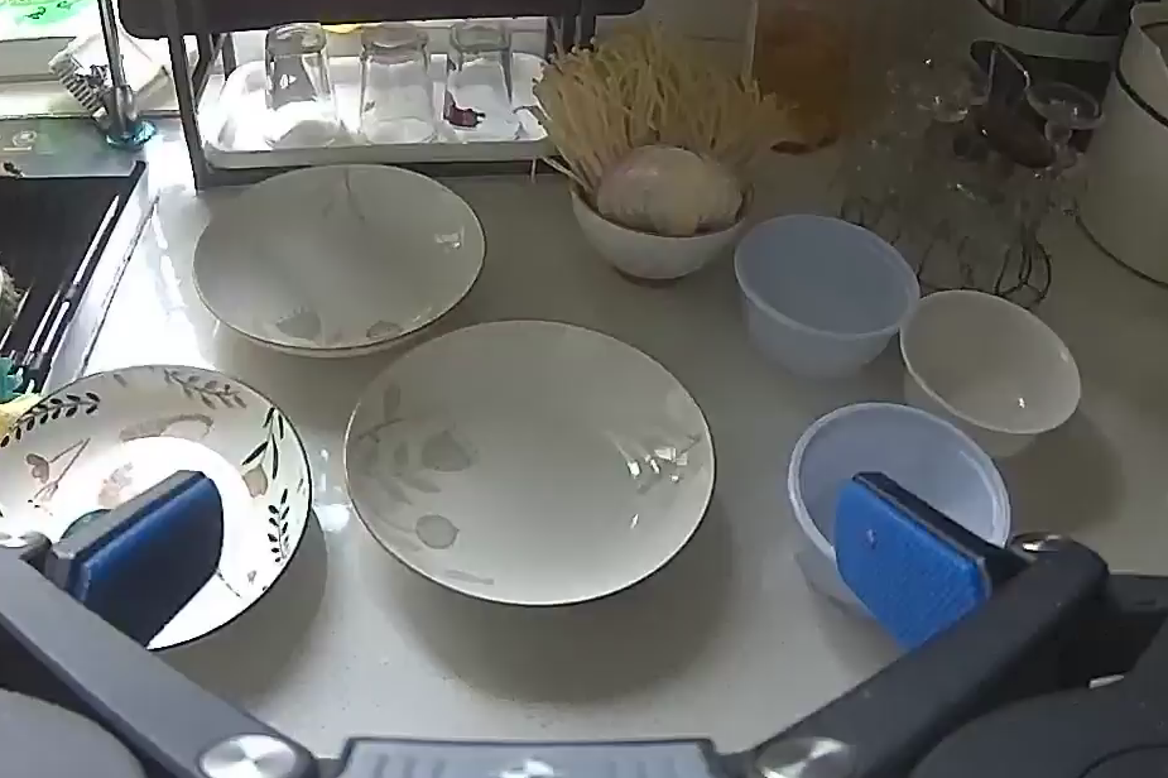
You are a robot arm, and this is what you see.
If the goal is to get the white bowl seen at <831, 292> nearer the photo's vertical midline, should I tap its right or left side? Return JSON.
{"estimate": "right"}
Gust hitting the white bowl seen at <831, 292> on its outward-facing side: would it move left or right in the photo? Return JSON.
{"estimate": "left"}
